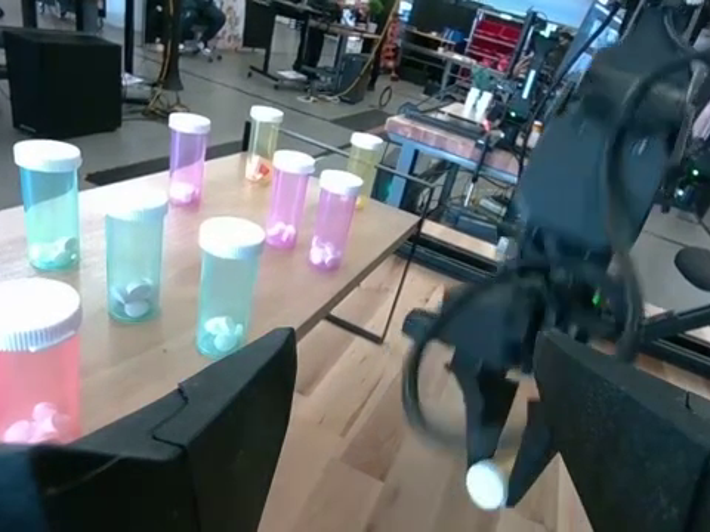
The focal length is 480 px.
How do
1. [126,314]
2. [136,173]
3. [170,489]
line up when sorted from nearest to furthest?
1. [170,489]
2. [126,314]
3. [136,173]

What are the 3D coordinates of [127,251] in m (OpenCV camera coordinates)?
(-0.100, -0.006, 0.217)

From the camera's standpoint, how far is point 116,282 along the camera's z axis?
0.743 ft

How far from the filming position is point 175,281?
270mm

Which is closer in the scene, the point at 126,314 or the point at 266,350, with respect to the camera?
the point at 266,350

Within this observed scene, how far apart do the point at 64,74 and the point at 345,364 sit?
3138 millimetres

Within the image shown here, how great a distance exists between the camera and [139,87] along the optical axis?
3907mm

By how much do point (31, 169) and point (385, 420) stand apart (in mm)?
311

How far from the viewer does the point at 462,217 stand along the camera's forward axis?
2.530m

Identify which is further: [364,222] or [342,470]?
[364,222]

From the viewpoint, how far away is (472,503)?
356mm

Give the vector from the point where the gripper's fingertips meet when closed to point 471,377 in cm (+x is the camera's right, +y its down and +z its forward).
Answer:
(5.2, 4.6, 16.9)

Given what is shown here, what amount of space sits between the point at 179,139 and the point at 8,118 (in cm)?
350.8

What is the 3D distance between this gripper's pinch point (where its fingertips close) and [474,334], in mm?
170

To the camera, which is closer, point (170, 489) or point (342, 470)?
point (170, 489)

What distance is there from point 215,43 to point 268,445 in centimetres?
630.8

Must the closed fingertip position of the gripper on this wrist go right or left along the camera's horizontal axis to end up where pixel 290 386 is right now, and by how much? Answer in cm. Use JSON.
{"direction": "left", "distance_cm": 3.0}

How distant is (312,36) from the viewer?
5646 millimetres

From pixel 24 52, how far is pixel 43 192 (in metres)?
3.188

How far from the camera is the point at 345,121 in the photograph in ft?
15.704

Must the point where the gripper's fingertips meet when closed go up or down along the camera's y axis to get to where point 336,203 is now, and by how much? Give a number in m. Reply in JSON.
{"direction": "up", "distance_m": 0.059}

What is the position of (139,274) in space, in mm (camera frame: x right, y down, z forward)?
(-99, 4, 226)

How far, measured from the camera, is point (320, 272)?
31.3 cm

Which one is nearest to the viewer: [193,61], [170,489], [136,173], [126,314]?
[170,489]

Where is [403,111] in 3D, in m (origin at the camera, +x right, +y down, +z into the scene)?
(0.183, -0.582, 1.801)

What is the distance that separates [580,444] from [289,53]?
249.72 inches

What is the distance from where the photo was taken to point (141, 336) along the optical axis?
0.743ft
